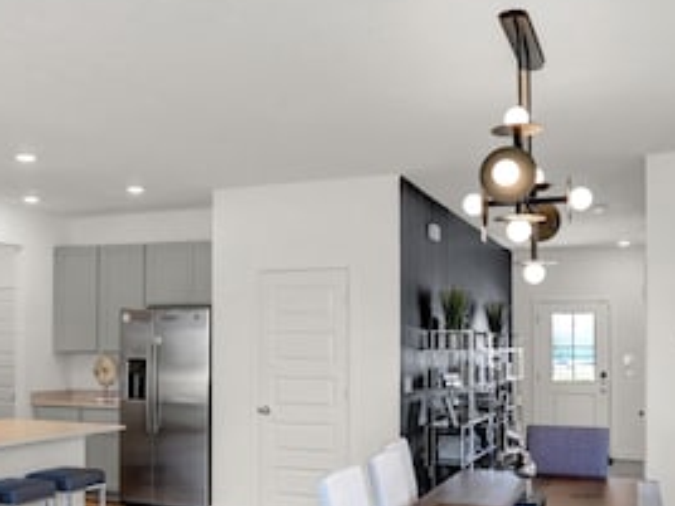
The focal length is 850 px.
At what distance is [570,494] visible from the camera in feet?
11.9

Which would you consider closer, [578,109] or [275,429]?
[578,109]

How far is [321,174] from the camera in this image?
6359 millimetres

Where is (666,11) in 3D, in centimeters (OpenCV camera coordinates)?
(124, -90, 341)

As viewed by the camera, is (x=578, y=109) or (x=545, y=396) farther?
(x=545, y=396)

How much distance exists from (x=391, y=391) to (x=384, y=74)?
281 centimetres

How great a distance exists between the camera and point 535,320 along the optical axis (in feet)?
36.8

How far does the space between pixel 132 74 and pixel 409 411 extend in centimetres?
347

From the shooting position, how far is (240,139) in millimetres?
5300

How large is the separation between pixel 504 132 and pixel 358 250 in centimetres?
332

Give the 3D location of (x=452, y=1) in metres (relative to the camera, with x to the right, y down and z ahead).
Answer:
(0.41, -0.91, 3.26)

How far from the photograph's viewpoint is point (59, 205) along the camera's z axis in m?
7.66

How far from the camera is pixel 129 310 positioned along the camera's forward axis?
7218 millimetres

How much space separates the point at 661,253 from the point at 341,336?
228cm

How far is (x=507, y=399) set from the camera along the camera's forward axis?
1016cm

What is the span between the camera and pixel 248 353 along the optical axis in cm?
662

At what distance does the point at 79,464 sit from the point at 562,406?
23.2ft

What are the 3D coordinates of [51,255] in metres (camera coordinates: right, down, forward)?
(-2.78, 0.03, 8.11)

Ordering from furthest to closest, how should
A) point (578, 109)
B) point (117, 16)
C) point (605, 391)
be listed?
point (605, 391) > point (578, 109) > point (117, 16)

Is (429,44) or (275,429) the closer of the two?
(429,44)

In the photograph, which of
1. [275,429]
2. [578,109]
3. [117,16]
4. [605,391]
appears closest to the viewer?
[117,16]

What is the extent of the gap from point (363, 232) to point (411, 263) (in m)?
0.49

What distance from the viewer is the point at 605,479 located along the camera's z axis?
407 cm
